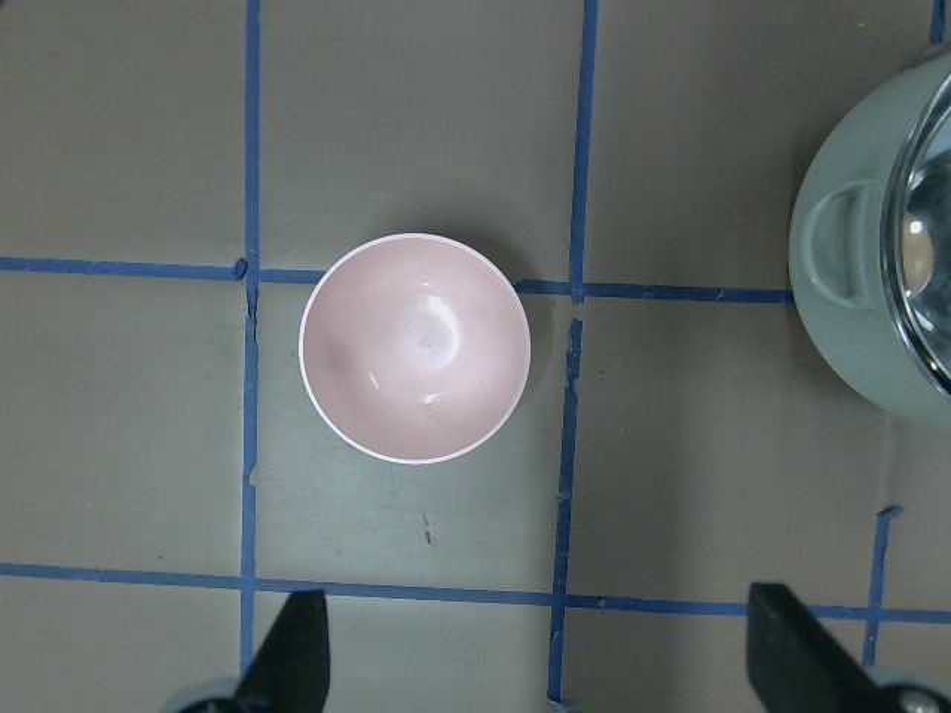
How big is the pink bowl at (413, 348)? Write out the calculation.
Actual span: about 15.0 cm
Opposite edges: (299, 348), (529, 348)
Span in the image = 529 - 299 = 230 px
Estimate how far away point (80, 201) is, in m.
0.506
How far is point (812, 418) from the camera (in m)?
0.509
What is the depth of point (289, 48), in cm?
49.2
